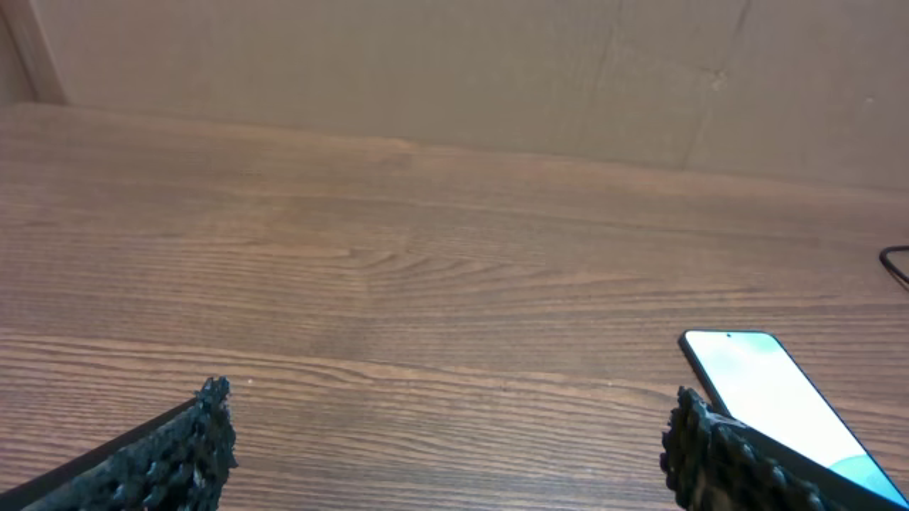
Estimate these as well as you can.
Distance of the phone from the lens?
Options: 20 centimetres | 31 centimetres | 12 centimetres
31 centimetres
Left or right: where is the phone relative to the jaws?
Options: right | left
right
